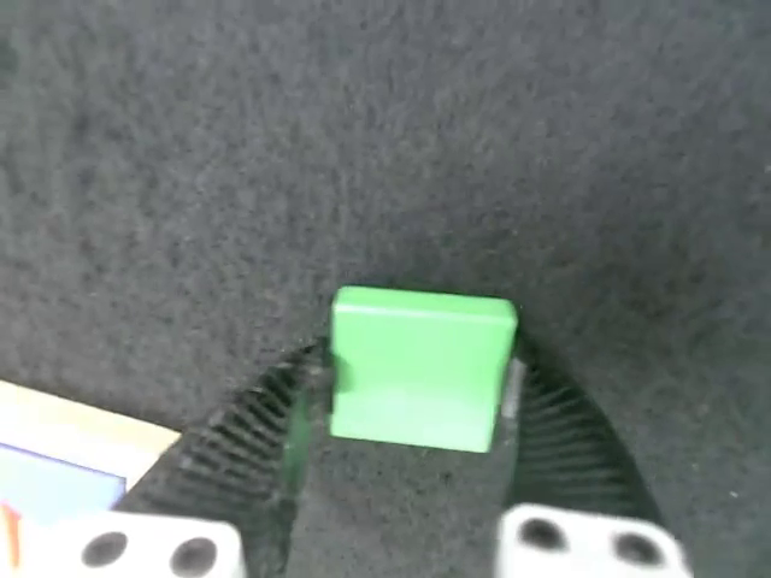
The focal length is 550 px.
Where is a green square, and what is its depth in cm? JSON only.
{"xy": [422, 367], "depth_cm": 11.3}
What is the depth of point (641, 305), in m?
0.118
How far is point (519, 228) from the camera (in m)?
0.110
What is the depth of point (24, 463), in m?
0.136
